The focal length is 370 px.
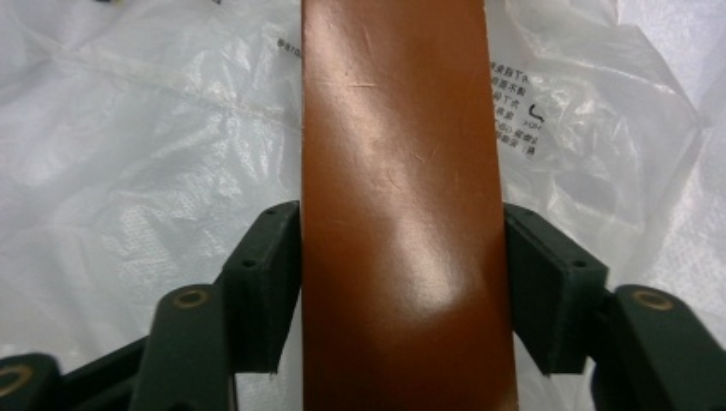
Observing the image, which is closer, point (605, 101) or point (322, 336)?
point (322, 336)

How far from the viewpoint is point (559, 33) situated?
152 mm

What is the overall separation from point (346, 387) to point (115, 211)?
9.8cm

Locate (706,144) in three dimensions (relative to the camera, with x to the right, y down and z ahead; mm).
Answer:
(148, -26, 159)

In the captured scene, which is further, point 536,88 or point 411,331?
point 536,88

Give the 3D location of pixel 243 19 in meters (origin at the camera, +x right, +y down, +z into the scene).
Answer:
(-0.044, -0.069, 0.138)

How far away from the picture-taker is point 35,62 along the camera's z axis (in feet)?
0.425

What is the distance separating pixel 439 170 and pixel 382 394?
53 millimetres

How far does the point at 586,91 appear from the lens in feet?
0.497

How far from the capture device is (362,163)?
9.1 cm

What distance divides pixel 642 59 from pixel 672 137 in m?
0.037

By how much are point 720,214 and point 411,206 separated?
0.150 m

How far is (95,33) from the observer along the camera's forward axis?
13.3 cm

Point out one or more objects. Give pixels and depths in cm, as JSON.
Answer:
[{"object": "brown packet", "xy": [403, 214], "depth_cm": 8.9}]

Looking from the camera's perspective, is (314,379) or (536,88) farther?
(536,88)

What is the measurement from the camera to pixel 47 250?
0.395 feet

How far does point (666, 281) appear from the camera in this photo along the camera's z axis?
14.5 centimetres

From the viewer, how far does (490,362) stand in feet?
0.277
